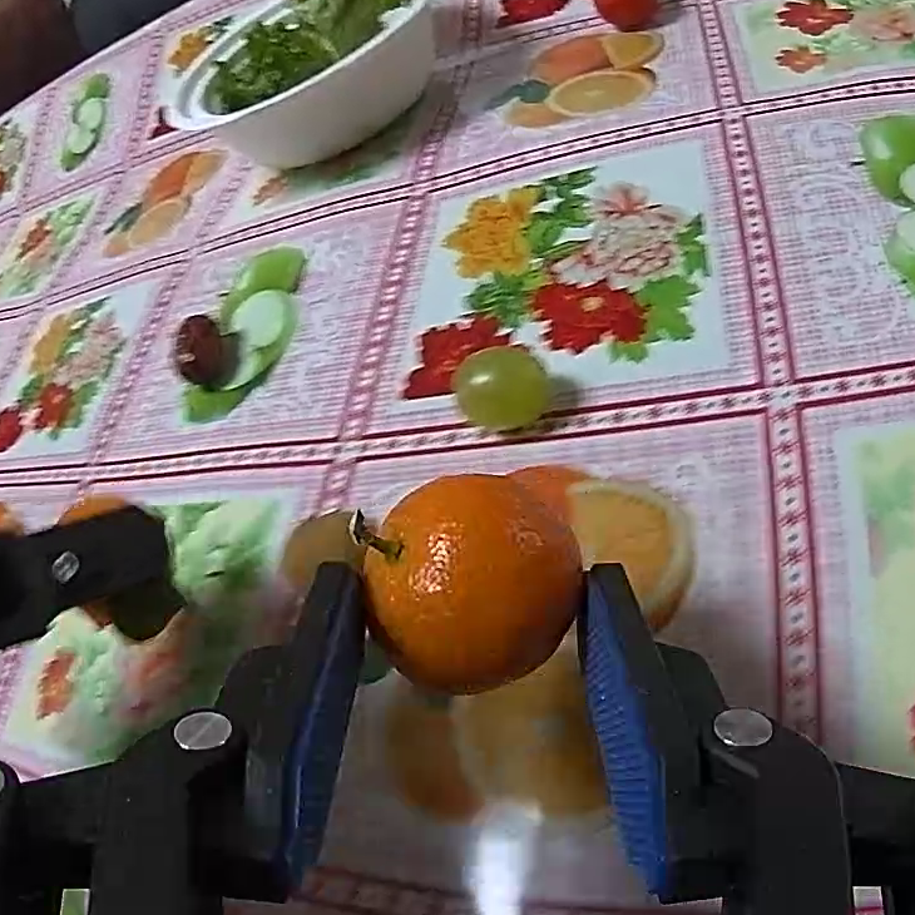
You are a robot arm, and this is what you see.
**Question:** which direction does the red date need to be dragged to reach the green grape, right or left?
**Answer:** right

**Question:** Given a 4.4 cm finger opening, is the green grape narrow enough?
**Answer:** yes

